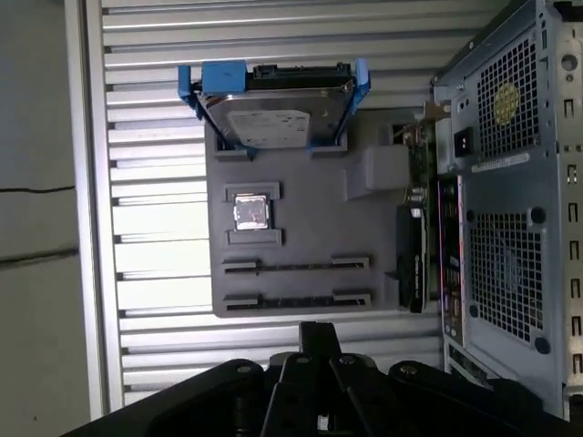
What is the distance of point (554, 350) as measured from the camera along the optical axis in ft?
0.70

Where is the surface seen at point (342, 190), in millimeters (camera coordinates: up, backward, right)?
(33, -367, 51)

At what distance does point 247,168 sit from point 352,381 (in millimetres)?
290

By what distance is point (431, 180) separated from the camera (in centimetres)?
37.6

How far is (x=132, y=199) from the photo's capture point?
374mm

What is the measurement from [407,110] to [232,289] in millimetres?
258

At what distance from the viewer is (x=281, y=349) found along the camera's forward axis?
377 millimetres

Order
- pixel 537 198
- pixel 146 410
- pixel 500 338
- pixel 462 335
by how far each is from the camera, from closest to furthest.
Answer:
pixel 146 410, pixel 537 198, pixel 500 338, pixel 462 335

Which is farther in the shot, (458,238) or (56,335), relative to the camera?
(56,335)

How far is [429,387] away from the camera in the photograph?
99 mm

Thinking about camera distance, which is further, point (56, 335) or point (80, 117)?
point (56, 335)

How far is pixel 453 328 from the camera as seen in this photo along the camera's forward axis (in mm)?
342

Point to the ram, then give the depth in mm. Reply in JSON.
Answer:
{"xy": [412, 256], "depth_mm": 298}

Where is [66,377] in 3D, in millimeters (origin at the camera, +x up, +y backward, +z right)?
(-513, -1180, -747)

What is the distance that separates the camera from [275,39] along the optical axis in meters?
0.37

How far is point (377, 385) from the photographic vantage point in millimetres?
97

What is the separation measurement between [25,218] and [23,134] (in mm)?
265

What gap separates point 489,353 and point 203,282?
268 mm
